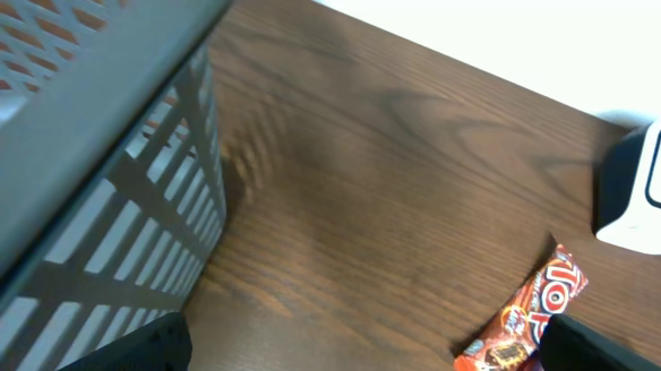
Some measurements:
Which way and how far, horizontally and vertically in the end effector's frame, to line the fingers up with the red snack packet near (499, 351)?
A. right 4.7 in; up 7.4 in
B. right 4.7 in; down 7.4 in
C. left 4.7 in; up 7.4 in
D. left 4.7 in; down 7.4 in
B.
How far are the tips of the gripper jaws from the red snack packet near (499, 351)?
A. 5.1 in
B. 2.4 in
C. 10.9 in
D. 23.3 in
C.
